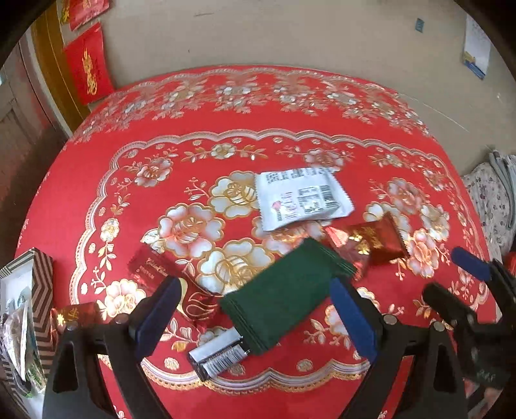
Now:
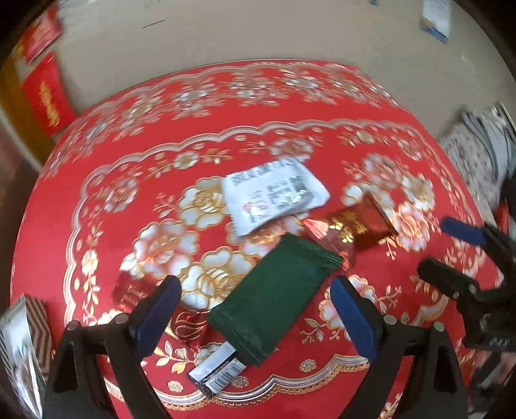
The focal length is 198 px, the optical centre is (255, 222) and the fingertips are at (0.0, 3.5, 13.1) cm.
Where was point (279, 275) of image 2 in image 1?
[296, 273]
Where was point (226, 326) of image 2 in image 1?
[235, 313]
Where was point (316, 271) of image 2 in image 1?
[329, 276]
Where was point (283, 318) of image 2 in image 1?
[291, 315]
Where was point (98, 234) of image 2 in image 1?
[123, 205]
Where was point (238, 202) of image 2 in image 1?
[269, 199]
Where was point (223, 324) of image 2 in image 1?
[232, 311]
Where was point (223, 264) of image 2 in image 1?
[243, 254]
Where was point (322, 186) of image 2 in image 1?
[348, 199]
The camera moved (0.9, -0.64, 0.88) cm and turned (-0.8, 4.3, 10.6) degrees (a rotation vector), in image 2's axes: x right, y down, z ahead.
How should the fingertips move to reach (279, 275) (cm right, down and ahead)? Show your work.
Match in image 1: (296, 273)
Lens distortion: small
Without the rotation = (296, 273) rotated by (0.8, -4.3, -10.6) degrees = (289, 262)
Parallax in y = 262 - 275 = -13 px
Pixels from centre = 262 - 222 = 40 px
Depth = (focal length · move down - pixels from centre · move ahead) / parallax = (198 · (-0.64) - 40 · 0.88) / (-13) = (-126.72 - 35.2) / (-13) = -161.92 / (-13) = 12.5 cm
Right of the camera ≈ 1.6 cm
Down from the camera ≈ 3.5 cm
Offset = (right, down, depth) - fingertips = (1.6, 3.5, 12.5) - (0.0, 3.5, 13.1) = (1.6, 0.0, -0.6) cm
Between the fingers? yes
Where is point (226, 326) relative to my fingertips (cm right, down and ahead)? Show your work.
Match in image 1: (235, 313)
Lens distortion: too large to triangulate
Depth by eye ≈ 11.2 cm
Right of the camera ≈ -1.8 cm
Down from the camera ≈ 6.6 cm
Offset = (right, down, depth) - fingertips = (-1.8, 6.6, 11.2) - (0.0, 3.5, 13.1) = (-1.8, 3.1, -1.9) cm
Between the fingers? no
